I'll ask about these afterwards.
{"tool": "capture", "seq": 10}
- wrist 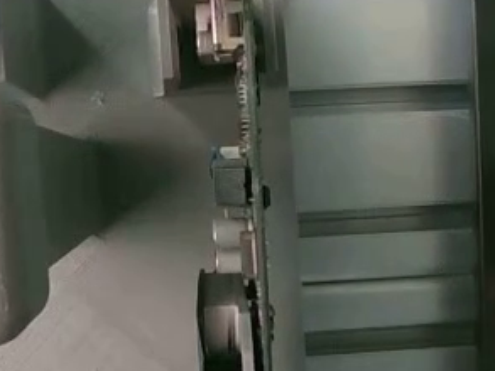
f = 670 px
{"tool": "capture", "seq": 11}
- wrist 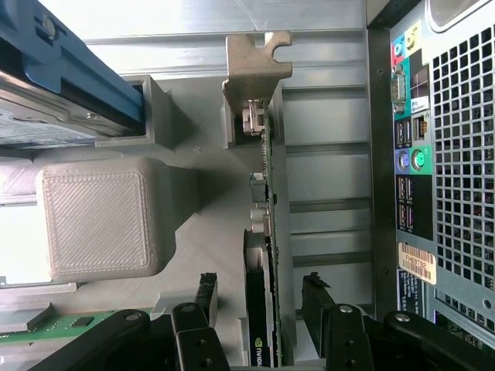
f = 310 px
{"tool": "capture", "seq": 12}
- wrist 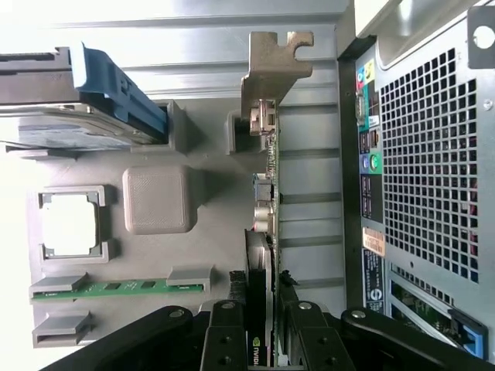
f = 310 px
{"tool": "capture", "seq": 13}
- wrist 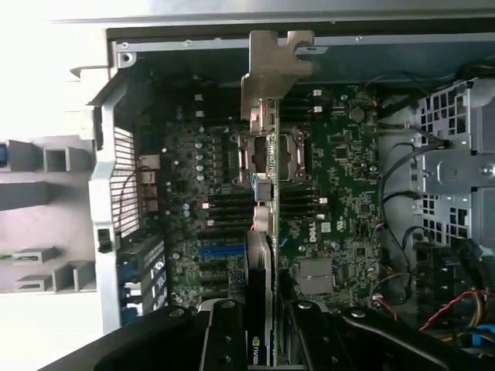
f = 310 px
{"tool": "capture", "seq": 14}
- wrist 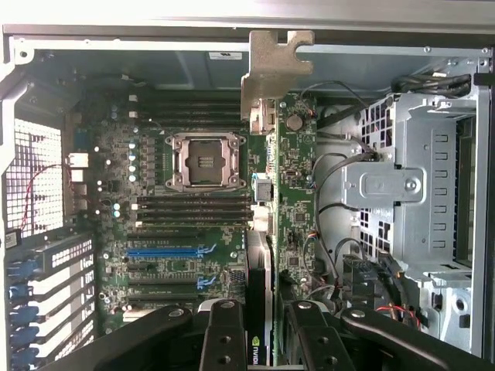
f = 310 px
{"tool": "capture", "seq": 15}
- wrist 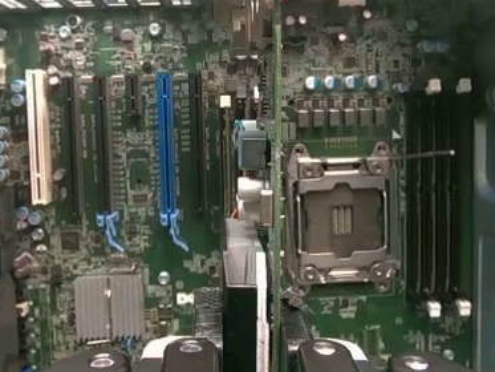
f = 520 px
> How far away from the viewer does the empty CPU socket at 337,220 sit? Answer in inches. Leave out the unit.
14.1
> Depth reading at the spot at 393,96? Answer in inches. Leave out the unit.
13.8
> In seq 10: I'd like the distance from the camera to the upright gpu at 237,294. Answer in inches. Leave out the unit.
5.5
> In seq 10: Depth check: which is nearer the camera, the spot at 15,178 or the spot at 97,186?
spot at 15,178
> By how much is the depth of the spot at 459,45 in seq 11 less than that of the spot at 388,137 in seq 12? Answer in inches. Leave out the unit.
2.8
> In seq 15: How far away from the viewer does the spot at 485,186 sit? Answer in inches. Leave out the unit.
14.0
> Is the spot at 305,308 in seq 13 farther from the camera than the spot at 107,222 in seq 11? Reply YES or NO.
YES
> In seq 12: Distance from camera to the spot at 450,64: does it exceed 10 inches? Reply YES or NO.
NO
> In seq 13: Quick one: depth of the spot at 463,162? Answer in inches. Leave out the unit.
12.7
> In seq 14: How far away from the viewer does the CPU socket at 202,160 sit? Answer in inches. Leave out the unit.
15.3
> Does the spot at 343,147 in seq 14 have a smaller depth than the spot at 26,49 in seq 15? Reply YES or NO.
NO
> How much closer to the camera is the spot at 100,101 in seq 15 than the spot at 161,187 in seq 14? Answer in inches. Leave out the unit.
2.3
